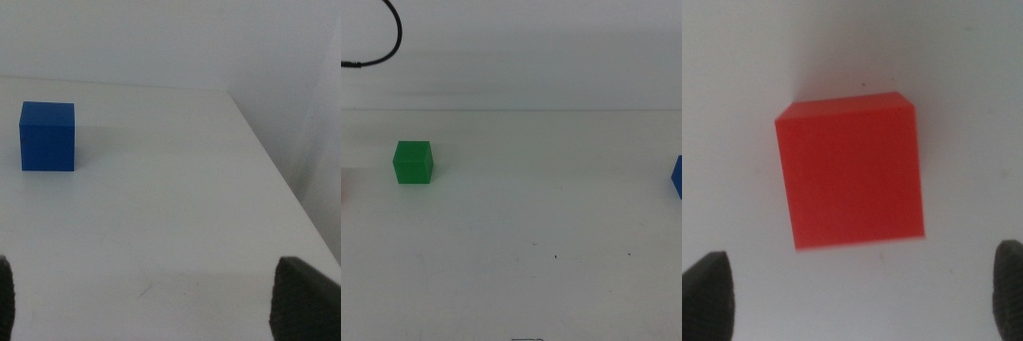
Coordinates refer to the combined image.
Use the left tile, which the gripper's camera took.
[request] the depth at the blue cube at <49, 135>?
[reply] Looks like 16.1 inches.
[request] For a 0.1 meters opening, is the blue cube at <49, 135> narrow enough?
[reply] yes
